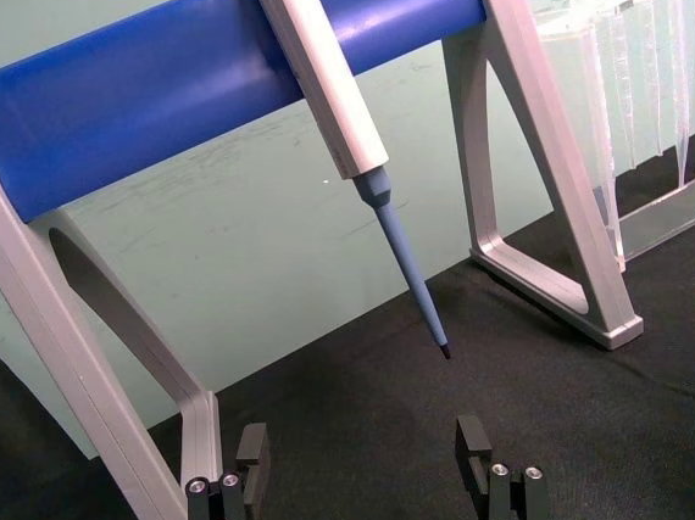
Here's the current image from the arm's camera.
The spot at pixel [532, 111] from the spot at pixel [539, 275], distance in centimeters? Tell me briefly. roughly 14.5 cm
The spot at pixel [630, 298] from the spot at pixel [82, 155], distance in centimeters? Tell me briefly. roughly 34.6 cm
The spot at pixel [238, 329] from the spot at pixel [21, 149], distance in centimeters? Tell me briefly. roughly 51.7 cm
Could you estimate how far the spot at pixel [532, 111] is from the camera in centimeters? Answer in a sentence. The depth is 26.4 cm.
Would you say the spot at pixel [162, 51] or the spot at pixel [238, 329] is farther from the camera? Answer in a sentence. The spot at pixel [238, 329] is deeper.
